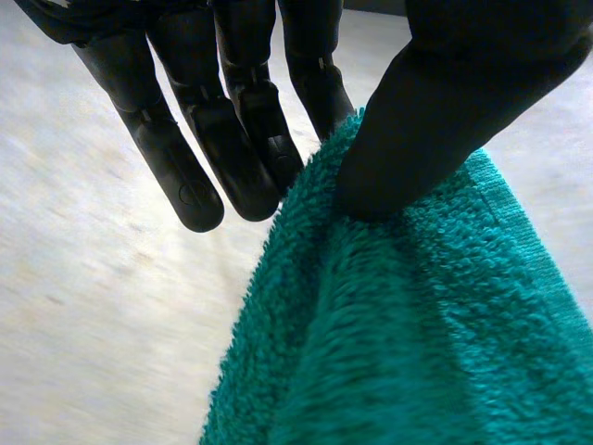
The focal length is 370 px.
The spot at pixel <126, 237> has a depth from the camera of 635 millimetres.
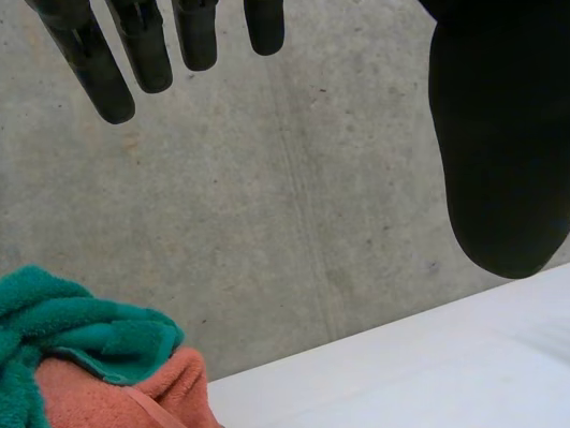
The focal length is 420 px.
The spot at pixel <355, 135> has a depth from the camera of 730 millimetres.
